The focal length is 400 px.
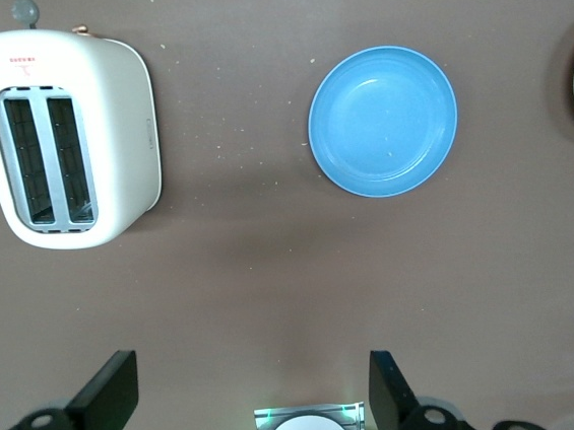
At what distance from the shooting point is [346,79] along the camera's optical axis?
1.697 feet

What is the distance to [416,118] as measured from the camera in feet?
1.77

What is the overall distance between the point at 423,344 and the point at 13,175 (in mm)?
632

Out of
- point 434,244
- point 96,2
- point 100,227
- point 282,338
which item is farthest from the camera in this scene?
point 282,338

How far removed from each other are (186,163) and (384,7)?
1.098 feet

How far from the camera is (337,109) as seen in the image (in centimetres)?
53.1

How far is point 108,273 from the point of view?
608 millimetres

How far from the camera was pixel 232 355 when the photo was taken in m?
0.66

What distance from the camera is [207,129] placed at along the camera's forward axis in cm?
54.2

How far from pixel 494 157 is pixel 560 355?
1.256ft

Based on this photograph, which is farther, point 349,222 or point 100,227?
point 349,222

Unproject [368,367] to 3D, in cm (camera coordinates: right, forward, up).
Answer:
(13.9, 67.9, -26.2)

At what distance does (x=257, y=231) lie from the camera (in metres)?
0.59

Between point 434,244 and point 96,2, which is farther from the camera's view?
point 434,244

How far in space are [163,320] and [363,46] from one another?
0.51 meters

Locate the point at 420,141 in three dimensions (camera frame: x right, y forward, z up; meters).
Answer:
(0.185, 0.548, 0.102)

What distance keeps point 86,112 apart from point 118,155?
2.06 inches

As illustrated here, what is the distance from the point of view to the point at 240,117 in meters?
0.54

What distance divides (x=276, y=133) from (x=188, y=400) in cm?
49.2

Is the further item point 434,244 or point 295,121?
point 434,244

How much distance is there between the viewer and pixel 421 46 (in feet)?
1.69

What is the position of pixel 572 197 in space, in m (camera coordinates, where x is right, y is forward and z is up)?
(0.425, 0.590, 0.027)

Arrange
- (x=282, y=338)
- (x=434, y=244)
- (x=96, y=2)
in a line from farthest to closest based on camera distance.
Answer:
(x=282, y=338) > (x=434, y=244) > (x=96, y=2)
